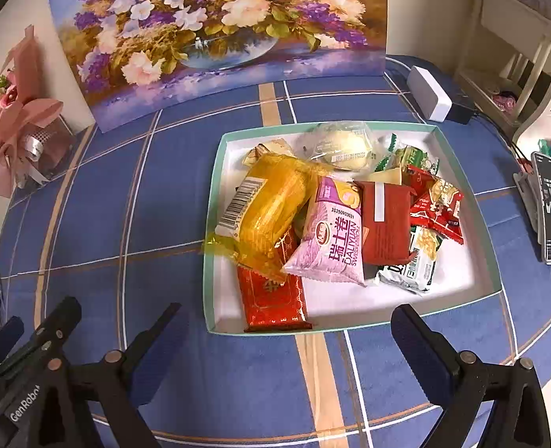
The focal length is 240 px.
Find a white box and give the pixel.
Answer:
[428, 97]

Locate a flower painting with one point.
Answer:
[220,21]

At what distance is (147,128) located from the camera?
0.377 m

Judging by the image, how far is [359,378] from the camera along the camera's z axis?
0.578 ft

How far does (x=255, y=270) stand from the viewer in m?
0.172

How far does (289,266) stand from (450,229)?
0.160 meters

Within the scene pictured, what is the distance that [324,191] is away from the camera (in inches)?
7.71

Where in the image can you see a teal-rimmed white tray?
(213,231)

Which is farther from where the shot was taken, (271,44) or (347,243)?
(271,44)

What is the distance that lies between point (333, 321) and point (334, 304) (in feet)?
0.054

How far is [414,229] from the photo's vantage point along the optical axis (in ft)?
0.653

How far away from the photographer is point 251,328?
19.8 cm

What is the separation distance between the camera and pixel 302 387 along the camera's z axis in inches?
7.08

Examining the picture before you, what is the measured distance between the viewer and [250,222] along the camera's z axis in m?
0.168

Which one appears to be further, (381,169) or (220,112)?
(220,112)

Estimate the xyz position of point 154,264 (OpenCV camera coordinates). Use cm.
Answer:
(-14.1, 4.5, 25.3)

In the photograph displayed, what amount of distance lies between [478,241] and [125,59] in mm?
599

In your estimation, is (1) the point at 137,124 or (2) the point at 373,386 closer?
(2) the point at 373,386

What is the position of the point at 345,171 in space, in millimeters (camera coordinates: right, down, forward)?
(81, -61, 270)

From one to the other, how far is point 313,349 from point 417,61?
0.620 meters

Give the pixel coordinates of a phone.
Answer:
(549,207)
